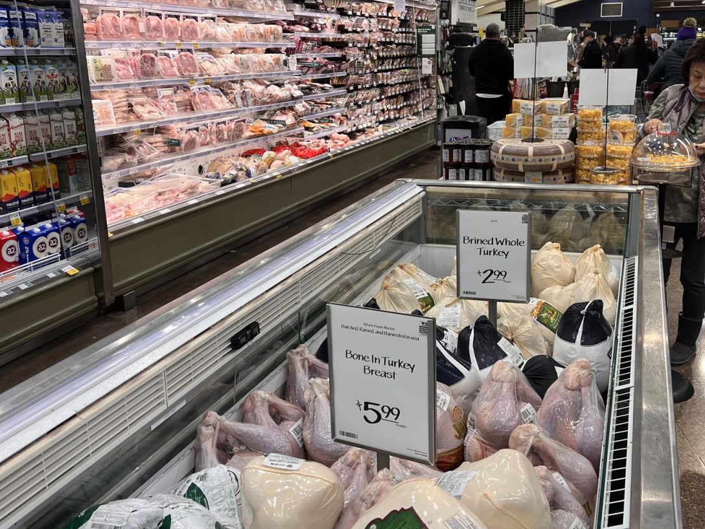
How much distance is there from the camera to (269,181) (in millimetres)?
6654

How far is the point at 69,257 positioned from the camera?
453cm

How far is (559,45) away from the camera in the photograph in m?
4.33

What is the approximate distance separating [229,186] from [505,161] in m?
2.98

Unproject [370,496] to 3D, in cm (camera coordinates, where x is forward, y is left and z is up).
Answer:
(134, -3, -43)

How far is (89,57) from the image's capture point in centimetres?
493

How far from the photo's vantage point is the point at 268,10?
7049mm

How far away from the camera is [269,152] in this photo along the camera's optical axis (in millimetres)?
7122

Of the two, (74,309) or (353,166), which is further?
(353,166)

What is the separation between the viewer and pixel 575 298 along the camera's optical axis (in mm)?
2355

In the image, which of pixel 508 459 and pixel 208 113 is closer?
pixel 508 459

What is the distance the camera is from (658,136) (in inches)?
132

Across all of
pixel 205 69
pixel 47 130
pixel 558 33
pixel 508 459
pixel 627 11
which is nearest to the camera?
pixel 508 459

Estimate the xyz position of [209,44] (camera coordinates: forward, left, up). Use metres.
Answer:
(6.10, 1.19, 1.85)

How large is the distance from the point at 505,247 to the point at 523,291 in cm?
14

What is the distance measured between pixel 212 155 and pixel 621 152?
3.55 meters

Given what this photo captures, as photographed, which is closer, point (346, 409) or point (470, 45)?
point (346, 409)

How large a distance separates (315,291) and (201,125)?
454 centimetres

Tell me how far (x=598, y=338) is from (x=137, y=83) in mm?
4262

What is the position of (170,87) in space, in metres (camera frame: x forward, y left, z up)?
(5.88, 1.46, 1.42)

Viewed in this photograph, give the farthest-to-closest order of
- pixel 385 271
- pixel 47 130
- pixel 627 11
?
pixel 627 11
pixel 47 130
pixel 385 271

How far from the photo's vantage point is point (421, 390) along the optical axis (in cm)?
127

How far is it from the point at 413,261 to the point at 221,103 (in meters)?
3.95
